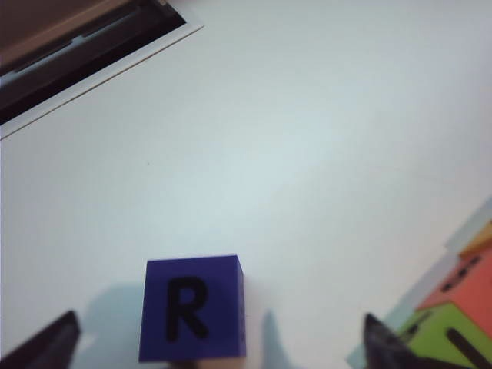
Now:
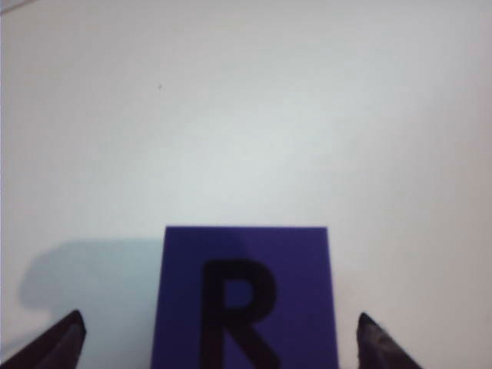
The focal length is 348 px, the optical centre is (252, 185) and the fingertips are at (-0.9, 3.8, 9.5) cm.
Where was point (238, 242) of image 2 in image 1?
[187, 267]
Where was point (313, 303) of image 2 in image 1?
[228, 297]
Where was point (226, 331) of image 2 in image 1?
[180, 318]
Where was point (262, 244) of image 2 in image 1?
[200, 267]
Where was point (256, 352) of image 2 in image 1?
[197, 325]
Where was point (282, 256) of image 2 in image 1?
[211, 273]
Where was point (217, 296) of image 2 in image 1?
[176, 297]
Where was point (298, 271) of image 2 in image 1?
[220, 280]
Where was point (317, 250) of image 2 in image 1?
[231, 267]
